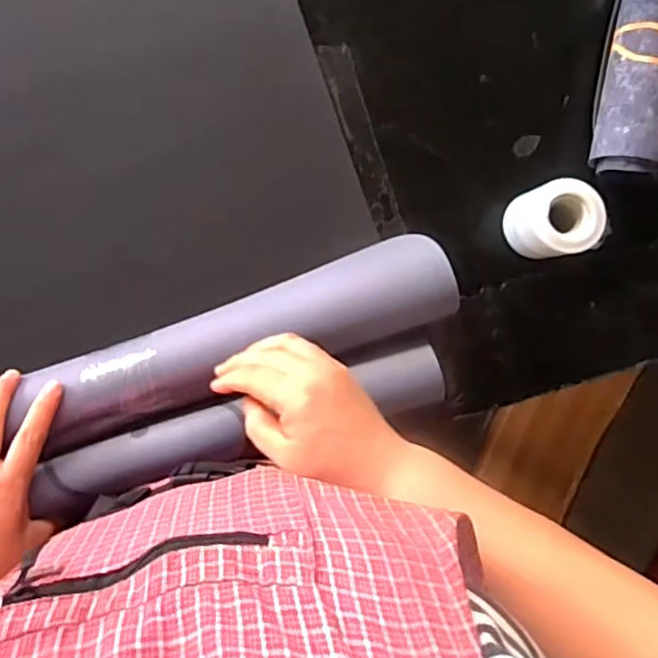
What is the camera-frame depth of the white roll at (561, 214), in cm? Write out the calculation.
Opposite edges: (501, 218), (608, 218)
True size across the view ≈ 9.4 cm
Size in the image = 608 − 501 = 107 px
Focal length ≈ 610 px
Depth = focal length × true size / size in the image = 610 × 9.4 / 107 = 53.6 cm
